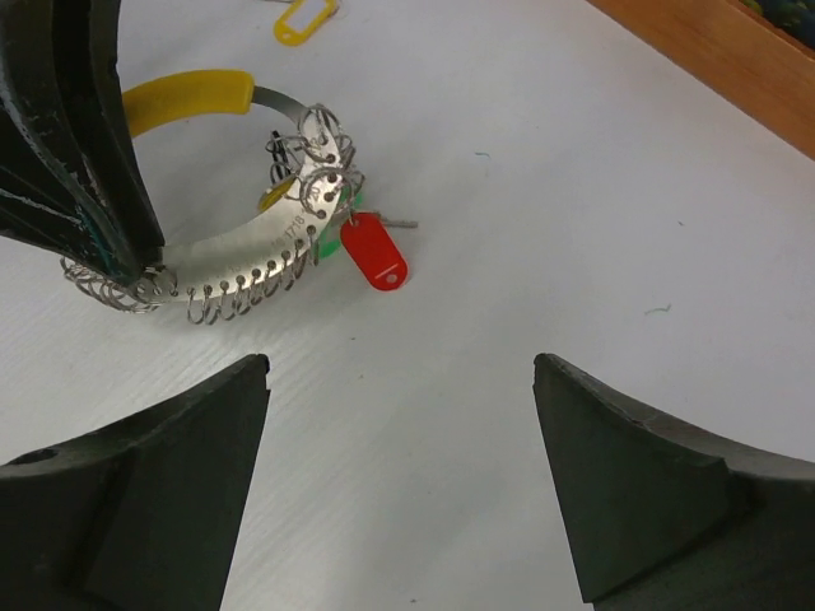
[request] Sideways bump of the yellow tag near (289,22) with the gripper: trailing edge is left or right, camera view?
Options: left | right
[reply] right
[request] Relative to the gripper, which way, left or right in the camera view, is the yellow segment near (180,96)'s sideways misalignment?
Options: left | right
[reply] left
[request] Which half of the picture (right or left) would you mask so that the yellow segment near (180,96) disappears?
Options: left | right
[reply] left
